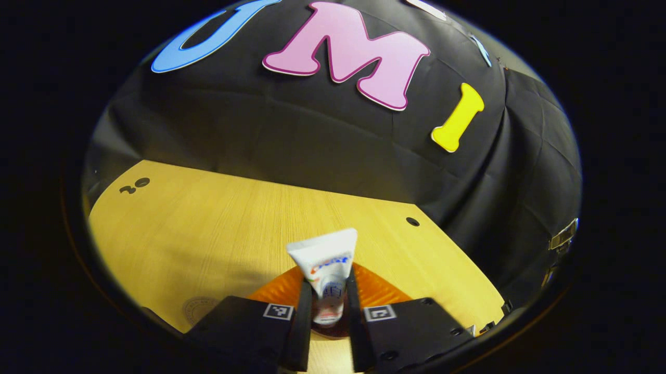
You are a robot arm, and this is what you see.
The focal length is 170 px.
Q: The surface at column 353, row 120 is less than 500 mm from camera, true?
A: yep
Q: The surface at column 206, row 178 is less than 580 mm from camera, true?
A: yep
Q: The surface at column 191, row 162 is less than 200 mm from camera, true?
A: nope
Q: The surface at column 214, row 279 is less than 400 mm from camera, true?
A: yep
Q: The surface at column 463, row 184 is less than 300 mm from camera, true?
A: nope
